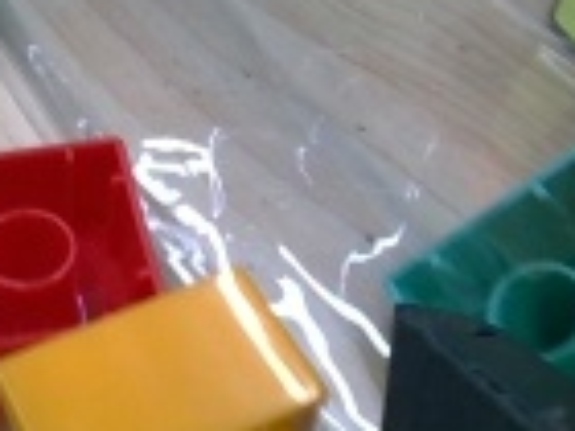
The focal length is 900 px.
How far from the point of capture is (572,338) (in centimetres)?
12.4

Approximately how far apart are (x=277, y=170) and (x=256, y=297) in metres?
0.058

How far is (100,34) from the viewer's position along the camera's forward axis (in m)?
0.172

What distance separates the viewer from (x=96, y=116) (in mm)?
158

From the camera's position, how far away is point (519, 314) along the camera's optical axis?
0.127 m

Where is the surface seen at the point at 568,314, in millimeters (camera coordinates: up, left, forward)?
(-13, -35, 124)

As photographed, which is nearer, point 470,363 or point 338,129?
point 470,363

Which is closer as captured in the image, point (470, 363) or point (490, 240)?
point (470, 363)

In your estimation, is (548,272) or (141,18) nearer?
(548,272)

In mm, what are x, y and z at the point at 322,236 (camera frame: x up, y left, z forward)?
(-4, -5, 150)

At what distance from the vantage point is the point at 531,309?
12.7 centimetres

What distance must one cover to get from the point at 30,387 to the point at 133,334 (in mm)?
13

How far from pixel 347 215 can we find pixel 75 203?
1.94 inches

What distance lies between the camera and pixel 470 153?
0.168 m

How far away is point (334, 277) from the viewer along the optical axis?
14.5 centimetres

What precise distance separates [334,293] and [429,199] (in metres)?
0.027

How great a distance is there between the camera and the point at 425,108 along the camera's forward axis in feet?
0.567
